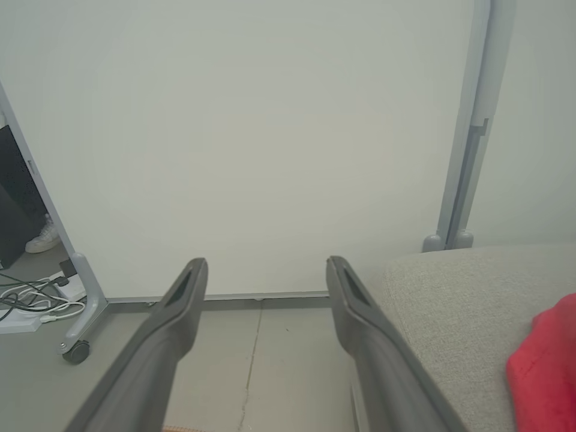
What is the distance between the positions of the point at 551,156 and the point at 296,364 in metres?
0.718

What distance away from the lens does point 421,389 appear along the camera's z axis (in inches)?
2.50

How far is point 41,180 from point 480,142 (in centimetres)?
100.7

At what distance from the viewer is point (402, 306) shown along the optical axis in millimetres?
388

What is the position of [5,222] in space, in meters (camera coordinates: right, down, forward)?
(-1.253, 0.028, 1.181)

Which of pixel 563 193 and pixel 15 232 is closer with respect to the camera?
pixel 563 193

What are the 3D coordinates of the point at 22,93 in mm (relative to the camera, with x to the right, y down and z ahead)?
(-573, -265, 575)

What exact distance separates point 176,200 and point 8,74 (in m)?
0.437

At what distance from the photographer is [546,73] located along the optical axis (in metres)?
0.589

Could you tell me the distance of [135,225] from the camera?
72.5cm

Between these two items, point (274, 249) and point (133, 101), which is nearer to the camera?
point (133, 101)

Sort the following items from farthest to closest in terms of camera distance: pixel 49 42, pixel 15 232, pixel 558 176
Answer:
pixel 15 232 > pixel 558 176 > pixel 49 42

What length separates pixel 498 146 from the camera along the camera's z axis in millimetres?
655

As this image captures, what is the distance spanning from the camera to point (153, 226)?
0.726m

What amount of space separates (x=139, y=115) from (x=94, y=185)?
21.6cm

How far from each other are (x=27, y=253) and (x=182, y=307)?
1708mm

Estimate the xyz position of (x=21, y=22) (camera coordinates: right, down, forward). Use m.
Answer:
(-0.526, -0.384, 0.517)

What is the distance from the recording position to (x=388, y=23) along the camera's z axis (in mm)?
547

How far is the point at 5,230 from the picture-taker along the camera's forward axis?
117.9cm

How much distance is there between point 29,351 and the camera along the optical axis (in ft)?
2.463

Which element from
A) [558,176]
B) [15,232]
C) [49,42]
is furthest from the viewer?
[15,232]

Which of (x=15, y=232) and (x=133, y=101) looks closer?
(x=133, y=101)

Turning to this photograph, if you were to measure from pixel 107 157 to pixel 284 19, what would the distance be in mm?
478
